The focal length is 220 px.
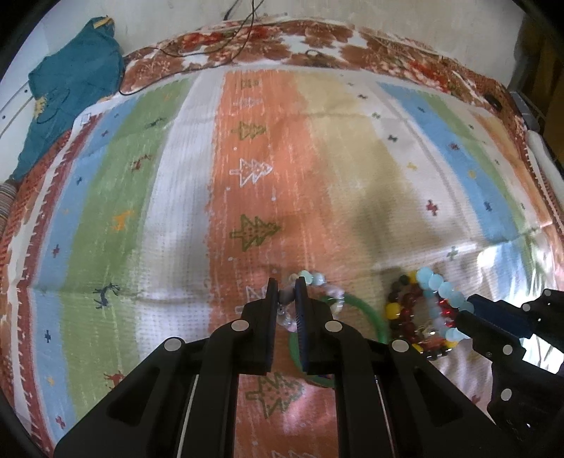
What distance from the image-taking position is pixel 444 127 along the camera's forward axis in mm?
293

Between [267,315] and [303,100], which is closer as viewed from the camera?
[267,315]

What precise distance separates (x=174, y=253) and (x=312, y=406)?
162 mm

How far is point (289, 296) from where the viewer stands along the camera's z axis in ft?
0.37

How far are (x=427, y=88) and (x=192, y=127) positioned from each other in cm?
57.0

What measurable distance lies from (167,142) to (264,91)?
6.53 inches

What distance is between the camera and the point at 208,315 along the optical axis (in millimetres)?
145

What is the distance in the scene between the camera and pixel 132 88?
32.3 centimetres

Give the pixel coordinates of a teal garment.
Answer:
(71, 84)

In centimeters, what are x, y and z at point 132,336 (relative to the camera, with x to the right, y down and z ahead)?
(-12.2, 8.4, 12.6)

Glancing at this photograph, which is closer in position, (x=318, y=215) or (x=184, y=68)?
(x=318, y=215)

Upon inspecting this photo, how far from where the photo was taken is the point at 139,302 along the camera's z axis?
0.14m

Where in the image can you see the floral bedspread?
(317, 38)

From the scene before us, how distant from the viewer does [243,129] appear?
235 mm

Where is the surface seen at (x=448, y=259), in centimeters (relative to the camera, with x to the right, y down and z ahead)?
(16.0, 2.7, 16.9)

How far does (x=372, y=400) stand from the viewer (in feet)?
0.14

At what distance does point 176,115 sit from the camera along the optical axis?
24.9cm

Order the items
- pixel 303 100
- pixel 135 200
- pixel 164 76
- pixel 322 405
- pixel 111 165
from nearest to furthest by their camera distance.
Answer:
pixel 322 405 < pixel 135 200 < pixel 111 165 < pixel 303 100 < pixel 164 76

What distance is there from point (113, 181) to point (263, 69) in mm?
330

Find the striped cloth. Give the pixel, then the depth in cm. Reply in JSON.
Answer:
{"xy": [176, 197], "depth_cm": 18.8}
